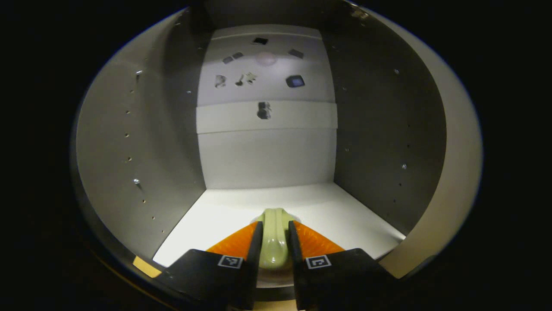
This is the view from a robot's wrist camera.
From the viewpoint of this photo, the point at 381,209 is 16.9 centimetres away.
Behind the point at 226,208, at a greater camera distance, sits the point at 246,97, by 4.4 centimetres.
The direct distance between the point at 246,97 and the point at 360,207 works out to 36.7 centimetres.
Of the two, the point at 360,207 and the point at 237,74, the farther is the point at 237,74.
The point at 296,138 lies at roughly 32.2 centimetres from the camera.
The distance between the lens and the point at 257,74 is 28.0 centimetres.
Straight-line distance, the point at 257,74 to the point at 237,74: 4.9 centimetres.
